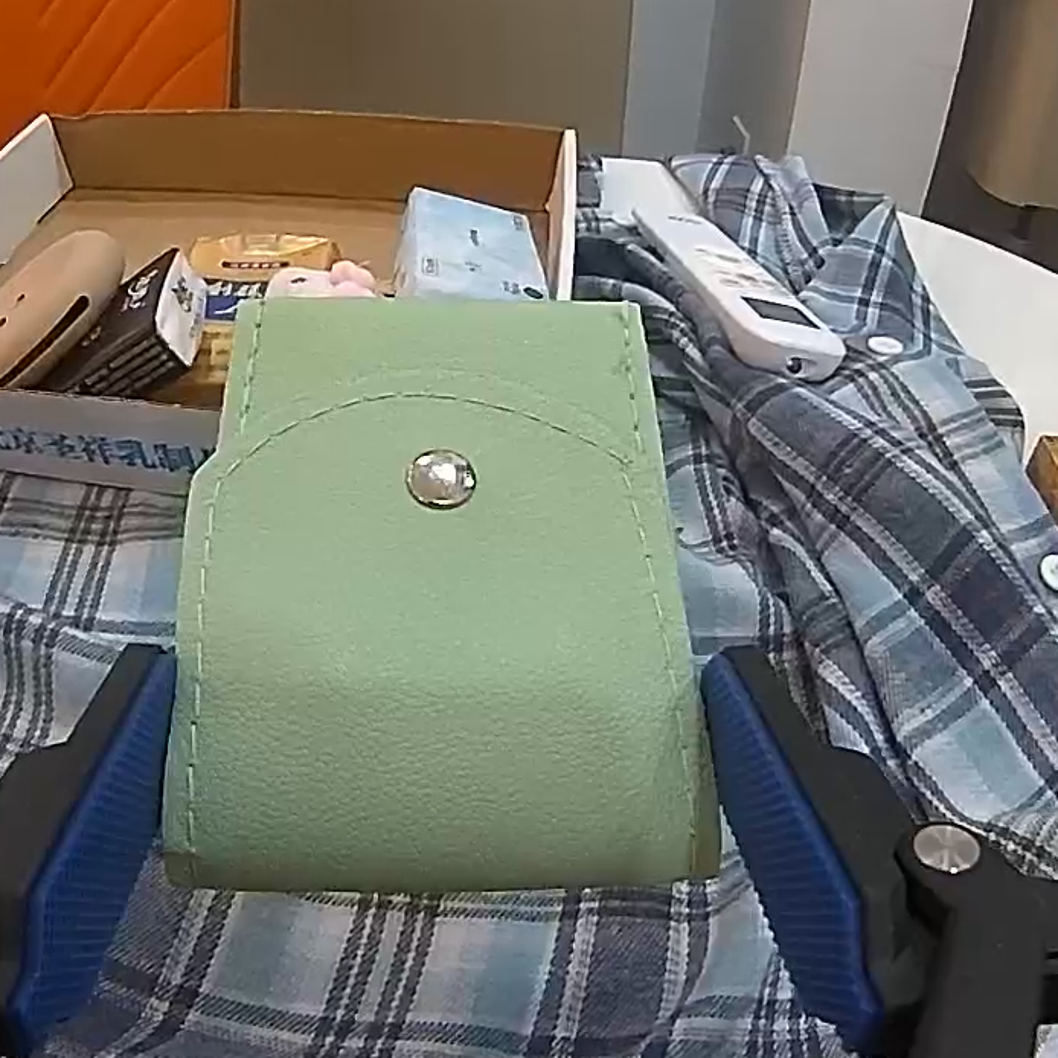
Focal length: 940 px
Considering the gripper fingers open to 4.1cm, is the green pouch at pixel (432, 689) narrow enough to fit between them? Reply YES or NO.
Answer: NO
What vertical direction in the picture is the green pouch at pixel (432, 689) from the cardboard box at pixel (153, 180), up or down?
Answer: Down
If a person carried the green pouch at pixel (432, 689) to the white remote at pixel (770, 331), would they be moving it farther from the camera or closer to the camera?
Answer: Farther
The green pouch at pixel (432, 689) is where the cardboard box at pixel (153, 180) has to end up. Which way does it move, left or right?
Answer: Right
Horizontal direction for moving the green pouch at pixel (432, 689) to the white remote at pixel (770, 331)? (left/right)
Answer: Right
